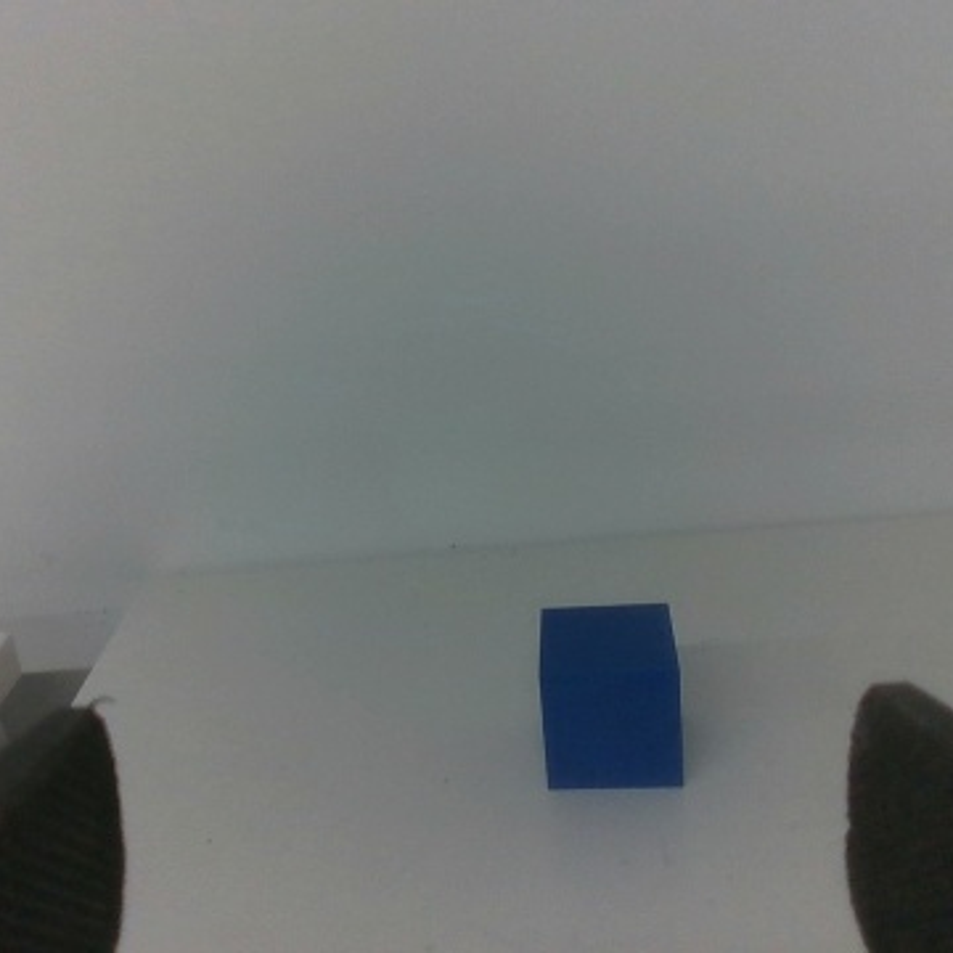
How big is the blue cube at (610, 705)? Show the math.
True size ≈ 6.8 cm
Opposite edges: (606, 606), (614, 788)
Size in the image = √((614 − 606)² + (788 − 606)²) = 182 px
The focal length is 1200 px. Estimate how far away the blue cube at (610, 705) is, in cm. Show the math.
Distance = focal length × true size ÷ size in the image = 1200 × 6.8 ÷ 182 = 44.8 cm
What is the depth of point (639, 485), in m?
0.632
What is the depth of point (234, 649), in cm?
58.0
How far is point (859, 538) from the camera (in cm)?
61.7
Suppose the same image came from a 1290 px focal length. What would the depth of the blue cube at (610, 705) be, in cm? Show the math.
Distance = focal length × true size ÷ size in the image = 1290 × 6.8 ÷ 182 = 48.2 cm
